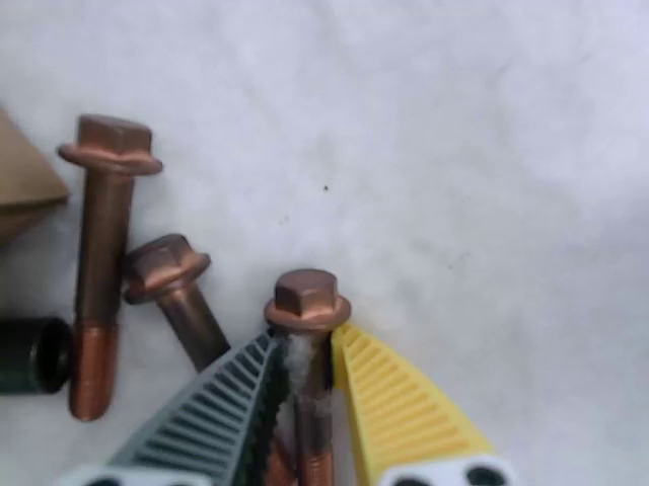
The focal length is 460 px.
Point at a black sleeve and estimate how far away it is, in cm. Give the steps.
Pixel: (29, 354)
Edge pixels: (36, 318), (36, 393)
Span in pixels = 393 - 318 = 75 px
Physical span ≈ 1.8 cm
Depth = focal length · physical span / span in pixels = 460 · 1.8 / 75 = 11.0 cm
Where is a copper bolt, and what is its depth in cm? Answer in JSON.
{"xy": [305, 300], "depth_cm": 10.6}
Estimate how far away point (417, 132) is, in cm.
11.7
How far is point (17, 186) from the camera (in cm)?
9.9
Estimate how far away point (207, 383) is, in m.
0.099
